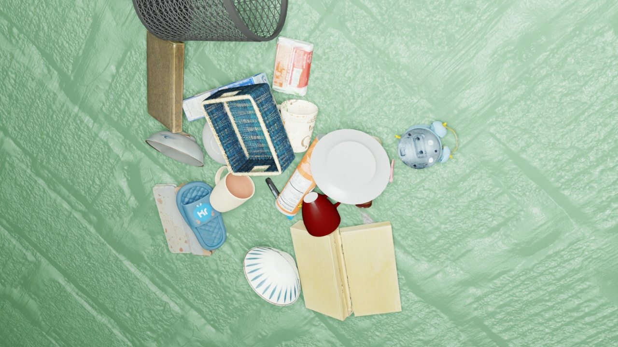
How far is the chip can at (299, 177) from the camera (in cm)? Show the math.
Edges: (324, 134), (276, 208)
Actual size across the view ~ 20.5 cm
Size in pixels = sqrt((324 - 276)**2 + (208 - 134)**2) = 88 px
Focal length ~ 440 px
Distance = focal length * actual size / size in pixels = 440 * 20.5 / 88 = 102.5 cm
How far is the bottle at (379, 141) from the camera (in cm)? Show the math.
Edges: (379, 138), (363, 208)
Actual size across the view ~ 16.2 cm
Size in pixels = sqrt((379 - 363)**2 + (208 - 138)**2) = 72 px
Distance = focal length * actual size / size in pixels = 440 * 16.2 / 72 = 99.0 cm
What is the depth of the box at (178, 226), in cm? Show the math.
Edges: (163, 184), (194, 254)
Actual size across the view ~ 21.6 cm
Size in pixels = sqrt((194 - 163)**2 + (254 - 184)**2) = 77 px
Distance = focal length * actual size / size in pixels = 440 * 21.6 / 77 = 123.4 cm
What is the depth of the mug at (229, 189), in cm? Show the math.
Edges: (226, 165), (226, 212)
Actual size across the view ~ 11.7 cm
Size in pixels = 212 - 165 = 47 px
Distance = focal length * actual size / size in pixels = 440 * 11.7 / 47 = 109.5 cm
